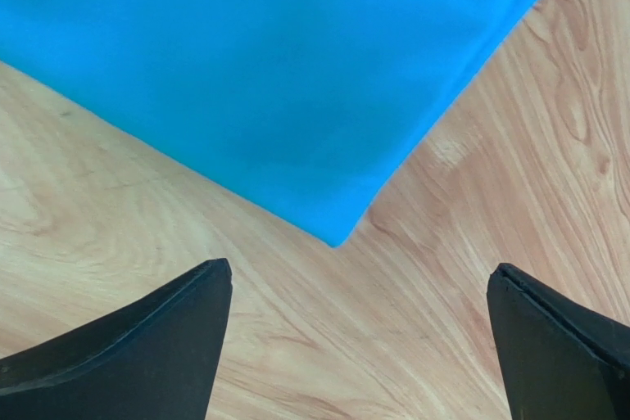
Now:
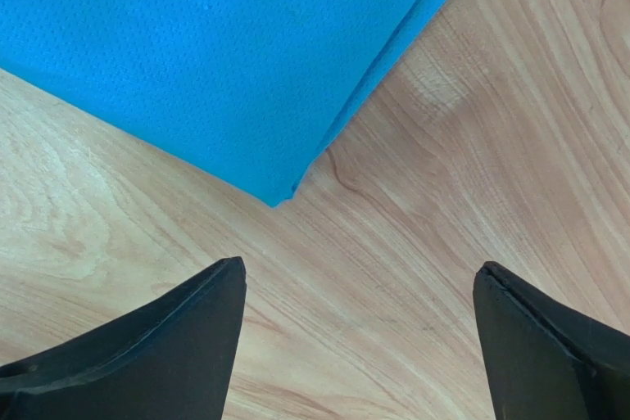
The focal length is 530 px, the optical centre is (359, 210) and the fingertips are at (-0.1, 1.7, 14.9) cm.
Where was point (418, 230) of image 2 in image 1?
[424, 258]
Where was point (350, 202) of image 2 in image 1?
[378, 239]
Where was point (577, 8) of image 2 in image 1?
[542, 90]
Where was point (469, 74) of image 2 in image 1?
[469, 140]
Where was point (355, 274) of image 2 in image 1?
[376, 296]
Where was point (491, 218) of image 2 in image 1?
[476, 246]
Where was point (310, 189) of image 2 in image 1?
[351, 230]
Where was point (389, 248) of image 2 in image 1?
[402, 273]
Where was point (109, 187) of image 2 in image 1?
[205, 237]
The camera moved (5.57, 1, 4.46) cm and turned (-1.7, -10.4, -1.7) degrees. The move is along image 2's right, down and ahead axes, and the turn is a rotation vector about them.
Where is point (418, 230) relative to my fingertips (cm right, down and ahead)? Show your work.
Same point in image 1: (424, 258)
Lens distortion: small
Without the rotation = (424, 258) rotated by (1.7, 10.4, 1.7) degrees = (523, 247)
Parallax in x = 523 - 418 = 105 px
Pixels from centre = 523 - 359 = 164 px
Depth = (focal length * move right - pixels from centre * move ahead) / parallax = (530 * 5.57 - 164 * 4.46) / 105 = (2952.1 - 731.44) / 105 = 2220.66 / 105 = 21.1 cm
Right of the camera = (x - centre x) * depth / focal length = (418 - 359) * 21.1 / 530 = 2.3 cm
Down from the camera = (y - centre y) * depth / focal length = (230 - 210) * 21.1 / 530 = 0.8 cm
Offset = (right, down, depth) - fingertips = (2.3, 0.8, 21.1) - (-0.1, 1.7, 14.9) = (2.4, -0.9, 6.2) cm
Between the fingers? no
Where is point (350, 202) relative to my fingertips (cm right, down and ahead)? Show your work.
Same point in image 1: (378, 239)
Lens distortion: small
Without the rotation = (378, 239) rotated by (1.7, 10.4, 1.7) degrees = (475, 226)
Parallax in x = 475 - 350 = 125 px
Pixels from centre = 475 - 359 = 116 px
Depth = (focal length * move right - pixels from centre * move ahead) / parallax = (530 * 5.57 - 116 * 4.46) / 125 = (2952.1 - 517.36) / 125 = 2434.74 / 125 = 19.5 cm
Right of the camera = (x - centre x) * depth / focal length = (350 - 359) * 19.5 / 530 = -0.3 cm
Down from the camera = (y - centre y) * depth / focal length = (202 - 210) * 19.5 / 530 = -0.3 cm
Offset = (right, down, depth) - fingertips = (-0.3, -0.3, 19.5) - (-0.1, 1.7, 14.9) = (-0.2, -2.0, 4.6) cm
Between the fingers? no
